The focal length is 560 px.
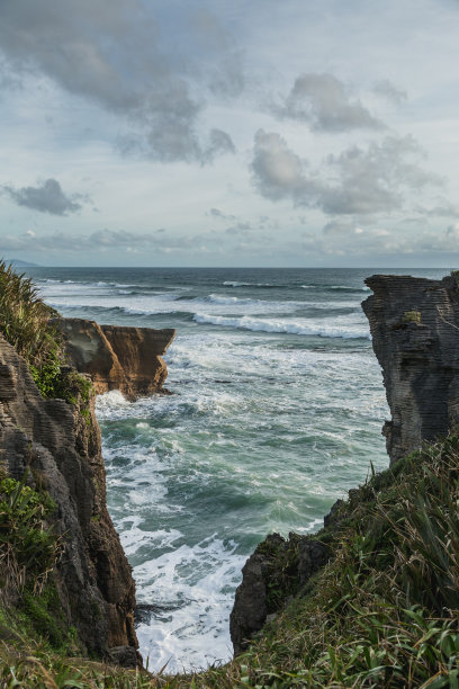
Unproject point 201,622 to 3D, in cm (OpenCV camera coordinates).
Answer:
(-43, 430, 865)

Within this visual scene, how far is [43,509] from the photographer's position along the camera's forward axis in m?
5.59

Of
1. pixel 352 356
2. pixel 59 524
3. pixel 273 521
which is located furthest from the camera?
pixel 352 356

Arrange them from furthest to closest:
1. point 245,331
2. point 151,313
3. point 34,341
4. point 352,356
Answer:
point 151,313 → point 245,331 → point 352,356 → point 34,341

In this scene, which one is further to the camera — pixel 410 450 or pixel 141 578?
pixel 141 578

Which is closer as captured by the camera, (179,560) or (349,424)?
(179,560)

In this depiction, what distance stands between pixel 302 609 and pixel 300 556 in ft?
4.49

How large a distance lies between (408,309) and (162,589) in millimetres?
6166

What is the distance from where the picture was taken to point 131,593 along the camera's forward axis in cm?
771

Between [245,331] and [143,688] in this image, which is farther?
[245,331]

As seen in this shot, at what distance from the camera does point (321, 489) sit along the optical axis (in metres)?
13.1

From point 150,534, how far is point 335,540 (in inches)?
256

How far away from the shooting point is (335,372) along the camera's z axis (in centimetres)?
2642

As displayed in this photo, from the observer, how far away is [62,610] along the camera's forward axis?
5.27 meters

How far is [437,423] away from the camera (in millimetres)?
7441

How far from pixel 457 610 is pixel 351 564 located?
4.44 feet

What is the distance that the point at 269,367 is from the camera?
2723 centimetres

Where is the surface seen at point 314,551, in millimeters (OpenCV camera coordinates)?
(900, 2188, 5906)

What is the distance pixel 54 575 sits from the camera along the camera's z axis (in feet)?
17.8

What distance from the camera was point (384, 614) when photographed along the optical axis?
317 centimetres

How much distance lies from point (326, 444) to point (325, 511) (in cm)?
435

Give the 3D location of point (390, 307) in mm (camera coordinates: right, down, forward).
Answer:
(2323, -526, 8016)

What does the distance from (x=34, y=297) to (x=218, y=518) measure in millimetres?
6140
